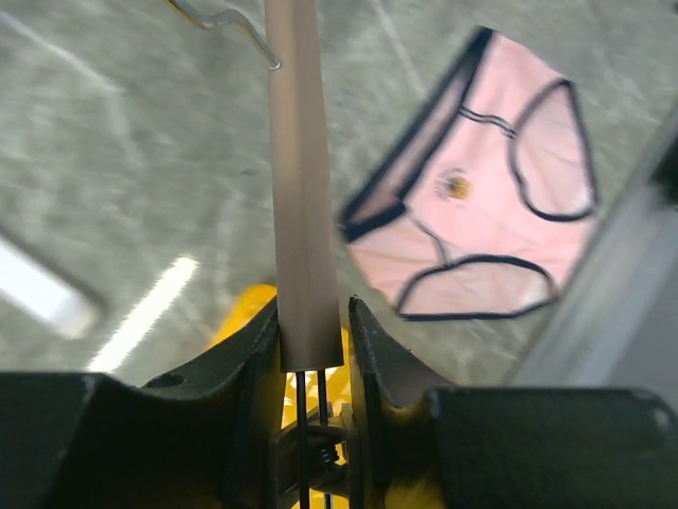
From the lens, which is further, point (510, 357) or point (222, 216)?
point (510, 357)

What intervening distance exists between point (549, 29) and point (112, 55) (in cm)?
42.9

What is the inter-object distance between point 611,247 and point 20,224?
556 mm

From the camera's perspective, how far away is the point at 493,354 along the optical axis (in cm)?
40.6

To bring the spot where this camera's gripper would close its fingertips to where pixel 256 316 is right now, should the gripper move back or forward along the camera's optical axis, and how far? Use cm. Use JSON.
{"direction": "back", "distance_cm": 2.9}

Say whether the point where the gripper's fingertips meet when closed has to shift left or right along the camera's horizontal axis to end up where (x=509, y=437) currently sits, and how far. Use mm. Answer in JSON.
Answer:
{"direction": "right", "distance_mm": 19}

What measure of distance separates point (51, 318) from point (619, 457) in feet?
1.165

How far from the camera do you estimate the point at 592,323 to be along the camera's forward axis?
43.4 centimetres

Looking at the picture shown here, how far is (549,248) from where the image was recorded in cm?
41.8

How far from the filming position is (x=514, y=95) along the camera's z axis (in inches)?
16.56

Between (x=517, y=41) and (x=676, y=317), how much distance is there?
1.152 feet

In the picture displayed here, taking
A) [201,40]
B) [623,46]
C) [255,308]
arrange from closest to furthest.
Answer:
[255,308]
[201,40]
[623,46]

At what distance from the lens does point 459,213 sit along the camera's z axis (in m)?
0.398

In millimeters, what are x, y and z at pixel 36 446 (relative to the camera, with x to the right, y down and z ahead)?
(-23, 14, 31)

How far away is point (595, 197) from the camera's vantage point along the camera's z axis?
0.443 metres

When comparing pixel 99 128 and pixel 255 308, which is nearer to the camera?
pixel 255 308

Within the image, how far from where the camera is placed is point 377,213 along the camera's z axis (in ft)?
1.134

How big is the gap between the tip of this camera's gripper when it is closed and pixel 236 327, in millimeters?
155

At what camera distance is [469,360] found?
0.399 m

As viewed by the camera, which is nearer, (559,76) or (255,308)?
(255,308)

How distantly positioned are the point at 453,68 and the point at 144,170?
0.305m

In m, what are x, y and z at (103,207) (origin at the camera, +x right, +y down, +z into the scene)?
(-0.187, -0.040, 0.328)

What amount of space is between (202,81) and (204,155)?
6.4cm

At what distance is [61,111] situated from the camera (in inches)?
12.73

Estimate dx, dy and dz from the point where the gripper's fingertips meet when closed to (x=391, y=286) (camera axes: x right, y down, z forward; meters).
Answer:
(0.055, 0.009, 0.228)

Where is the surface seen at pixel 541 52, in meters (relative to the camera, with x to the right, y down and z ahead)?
(0.216, -0.216, 0.434)

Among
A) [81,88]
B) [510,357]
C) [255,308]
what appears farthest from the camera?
[510,357]
